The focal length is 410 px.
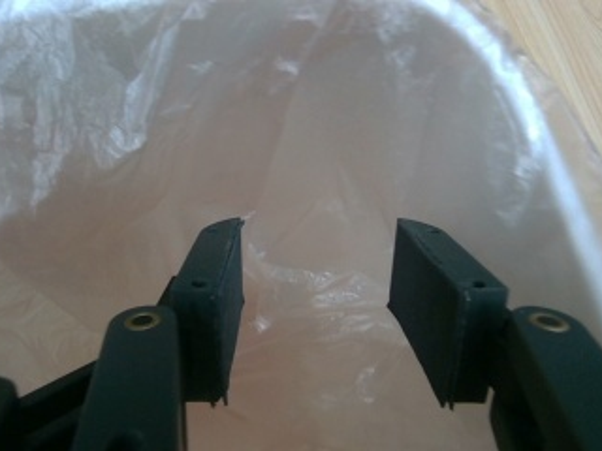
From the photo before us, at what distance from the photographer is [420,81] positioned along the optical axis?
26.7cm

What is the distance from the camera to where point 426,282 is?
0.087m

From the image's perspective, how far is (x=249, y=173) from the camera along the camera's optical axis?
235mm

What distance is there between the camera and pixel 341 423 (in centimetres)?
21.3

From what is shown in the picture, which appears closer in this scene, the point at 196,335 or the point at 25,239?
the point at 196,335

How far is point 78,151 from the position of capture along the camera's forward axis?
0.683 ft

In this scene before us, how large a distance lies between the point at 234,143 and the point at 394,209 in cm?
10.3

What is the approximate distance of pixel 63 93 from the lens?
214 millimetres

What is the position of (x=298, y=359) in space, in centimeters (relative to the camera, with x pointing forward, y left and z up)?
(21.5, 0.2, -7.1)

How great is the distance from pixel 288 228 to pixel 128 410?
0.619 ft

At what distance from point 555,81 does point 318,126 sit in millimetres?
191

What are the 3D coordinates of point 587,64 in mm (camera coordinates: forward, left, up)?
(319, -218, 123)

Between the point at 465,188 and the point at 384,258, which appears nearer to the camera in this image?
the point at 384,258

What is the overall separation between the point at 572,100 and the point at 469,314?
1.014 ft

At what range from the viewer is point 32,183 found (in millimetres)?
200

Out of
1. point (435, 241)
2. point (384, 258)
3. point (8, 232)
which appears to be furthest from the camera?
point (384, 258)

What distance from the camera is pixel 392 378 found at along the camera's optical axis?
225 mm

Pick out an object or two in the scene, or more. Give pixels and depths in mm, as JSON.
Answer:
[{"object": "thin plastic bag", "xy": [72, 141], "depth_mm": 209}]
